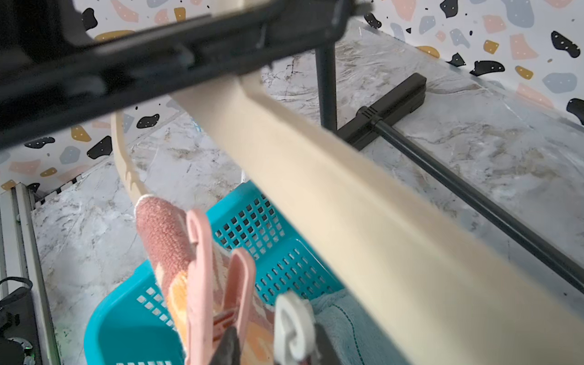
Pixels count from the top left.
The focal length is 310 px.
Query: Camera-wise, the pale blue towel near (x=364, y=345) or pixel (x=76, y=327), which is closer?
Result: The pale blue towel near (x=364, y=345)
